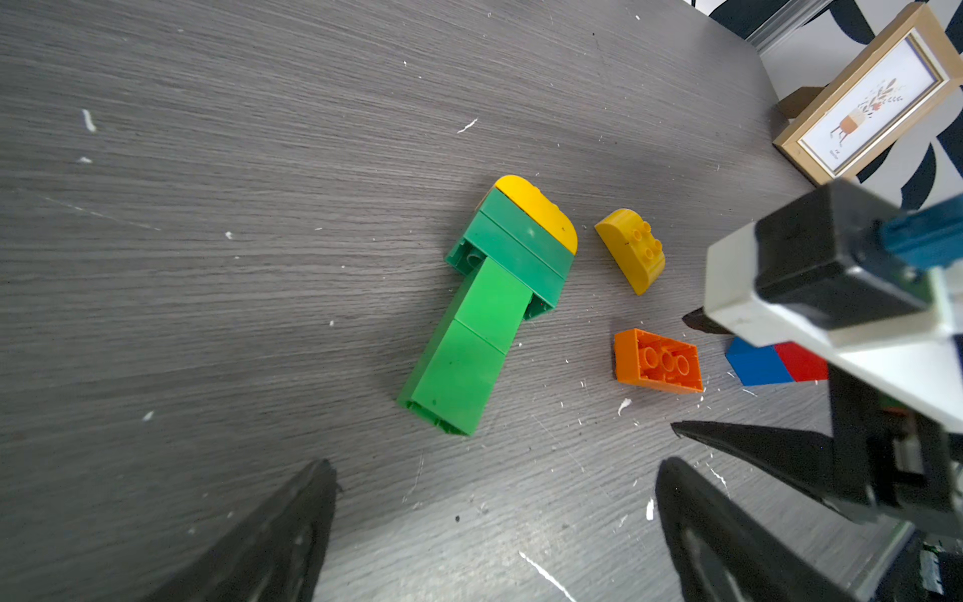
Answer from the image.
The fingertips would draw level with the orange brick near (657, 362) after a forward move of 12.1cm.
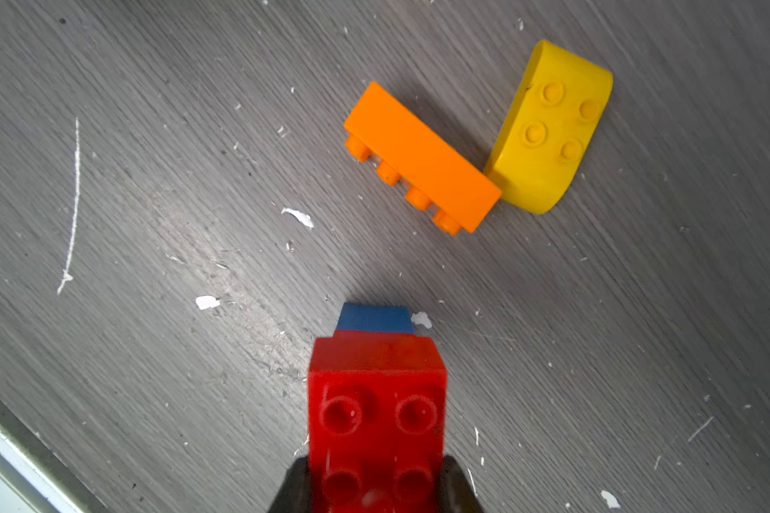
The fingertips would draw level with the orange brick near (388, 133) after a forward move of 8.1cm.
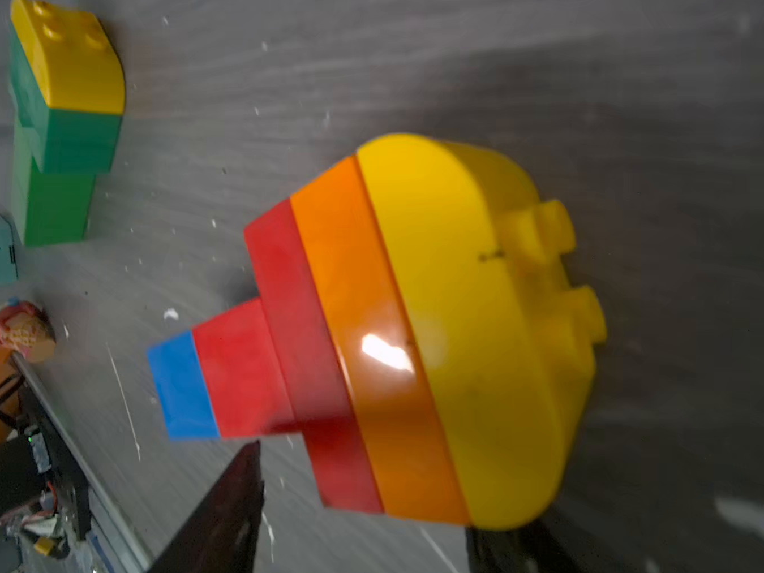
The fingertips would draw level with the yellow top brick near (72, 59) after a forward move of 13.0cm.
